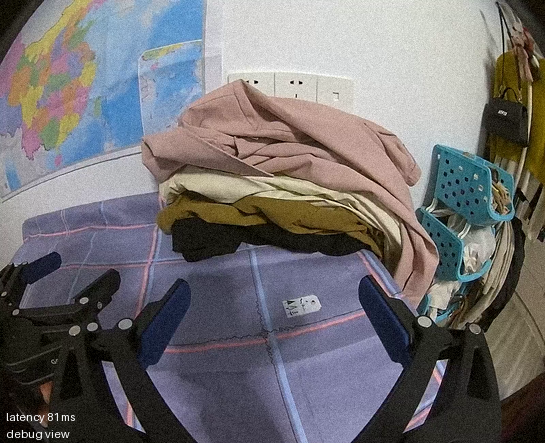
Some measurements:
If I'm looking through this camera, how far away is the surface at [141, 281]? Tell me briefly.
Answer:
Around 0.241 m.
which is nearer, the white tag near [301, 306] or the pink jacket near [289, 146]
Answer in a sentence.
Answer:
It looks like the white tag is nearer.
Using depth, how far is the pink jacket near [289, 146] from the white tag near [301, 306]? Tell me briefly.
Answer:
approx 0.201 m
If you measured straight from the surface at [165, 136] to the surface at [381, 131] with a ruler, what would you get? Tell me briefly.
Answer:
Somewhere around 0.340 m.
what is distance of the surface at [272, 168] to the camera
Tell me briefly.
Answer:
Looks like 0.260 m.
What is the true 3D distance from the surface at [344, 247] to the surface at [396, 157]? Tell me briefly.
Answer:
Roughly 0.182 m in a straight line.
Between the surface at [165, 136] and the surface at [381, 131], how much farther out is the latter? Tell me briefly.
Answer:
About 0.051 m.
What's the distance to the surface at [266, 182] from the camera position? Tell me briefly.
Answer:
Looks like 0.267 m.
